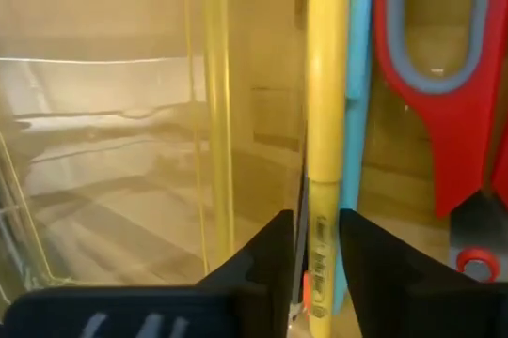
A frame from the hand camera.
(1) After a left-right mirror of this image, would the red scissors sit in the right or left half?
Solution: left
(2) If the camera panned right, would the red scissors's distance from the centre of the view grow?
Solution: no
